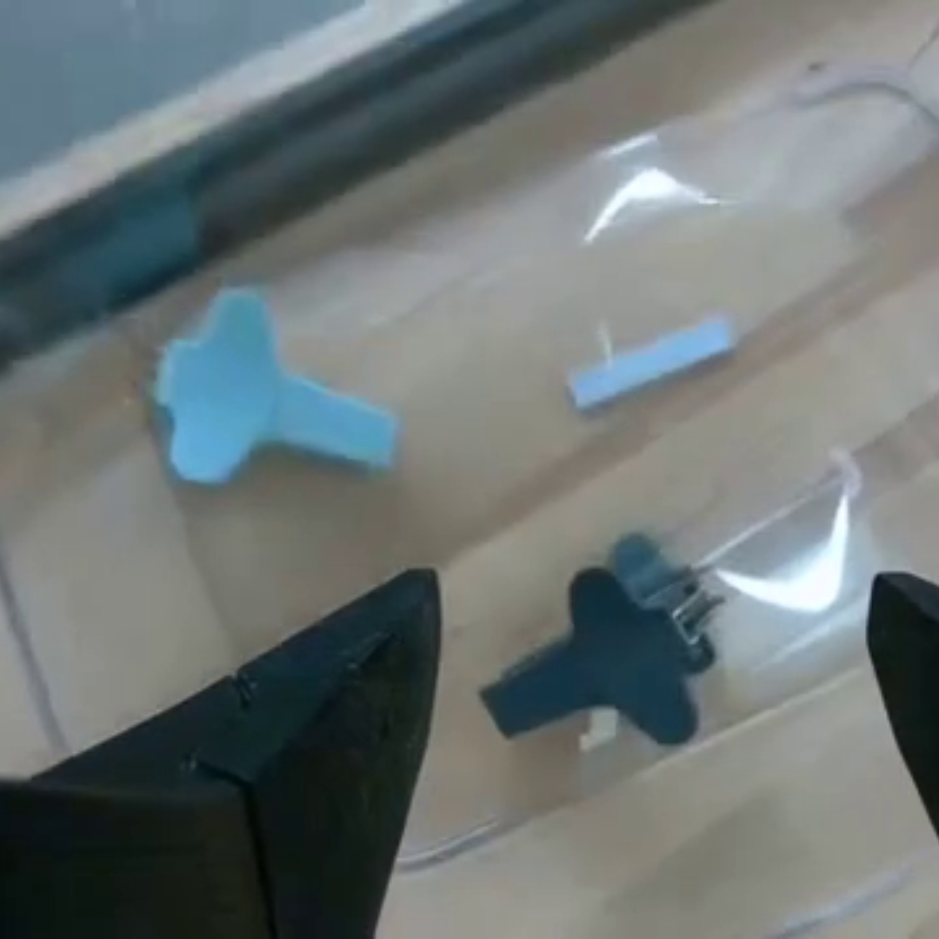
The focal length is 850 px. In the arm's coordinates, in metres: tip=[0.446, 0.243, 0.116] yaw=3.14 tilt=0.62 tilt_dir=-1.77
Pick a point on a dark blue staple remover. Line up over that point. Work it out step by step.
Dark blue staple remover: at (614, 655)
Going straight down, the gripper lands at: (591, 651)
Error right in the image ≈ 0.004 m
Error up in the image ≈ -0.001 m
Image right, in the arm's axes = (cos(yaw), sin(yaw)) = (cos(3.14), sin(3.14)) = (-1.000, 0.002)
Image up, in the arm's axes = (-sin(yaw), cos(yaw)) = (-0.002, -1.000)
Move = error right × image right + error up × image up = 0.004 × (-1.000, 0.002) + (-0.001) × (-0.002, -1.000) = (-0.004, 0.001) m
New position = tip + move = (0.446, 0.243) + (-0.004, 0.001) = (0.442, 0.244) m
Distance to move = √((-0.004)² + 0.001²) = 0.004 m
Lined up already (within 0.02 m)? 0.004 < 0.02, so yes
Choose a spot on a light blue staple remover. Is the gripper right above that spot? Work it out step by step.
Light blue staple remover: at (264, 413)
Going straight down, the gripper lands at: (591, 651)
Error right in the image ≈ -0.066 m
Error up in the image ≈ 0.046 m
Image right, in the arm's axes = (cos(yaw), sin(yaw)) = (cos(3.14), sin(3.14)) = (-1.000, 0.002)
Image up, in the arm's axes = (-sin(yaw), cos(yaw)) = (-0.002, -1.000)
Move = error right × image right + error up × image up = -0.066 × (-1.000, 0.002) + 0.046 × (-0.002, -1.000) = (0.066, -0.046) m
New position = tip + move = (0.446, 0.243) + (0.066, -0.046) = (0.512, 0.197) m
Distance to move = √(0.066² + (-0.046)²) = 0.080 m
Lined up (within 0.02 m)? 0.080 ≥ 0.02, so no
